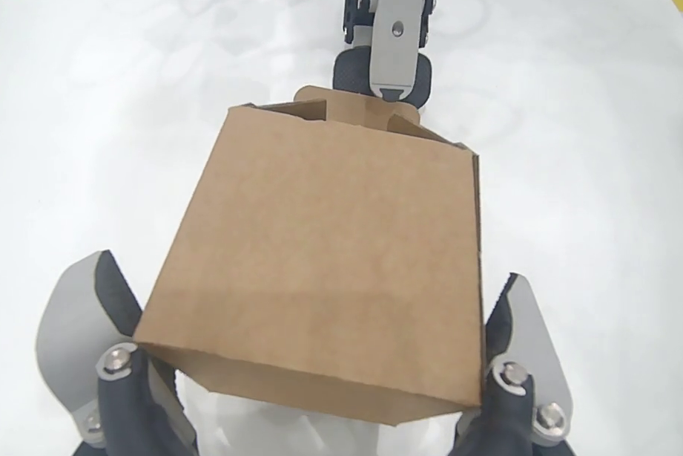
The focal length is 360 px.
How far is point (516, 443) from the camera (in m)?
0.068
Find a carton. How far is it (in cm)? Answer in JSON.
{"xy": [322, 263], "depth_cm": 9.6}
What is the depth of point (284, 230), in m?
0.099
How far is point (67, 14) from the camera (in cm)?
24.5
